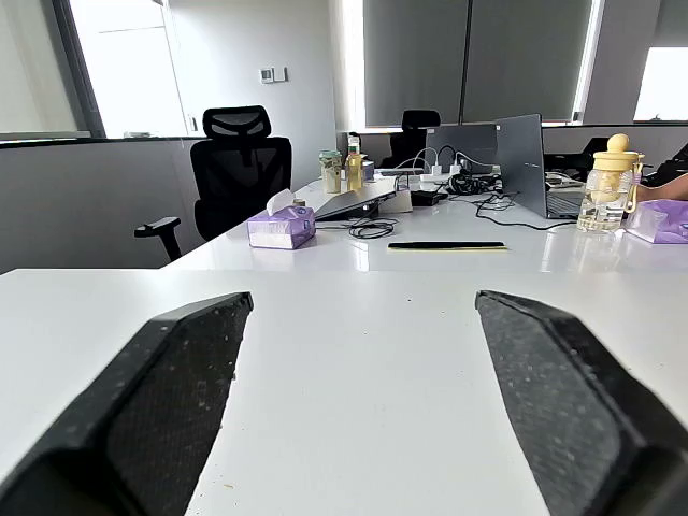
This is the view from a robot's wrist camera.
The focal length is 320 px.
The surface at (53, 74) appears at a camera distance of 1335 mm.
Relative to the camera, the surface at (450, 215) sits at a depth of 847 mm.
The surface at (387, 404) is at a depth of 263 mm.
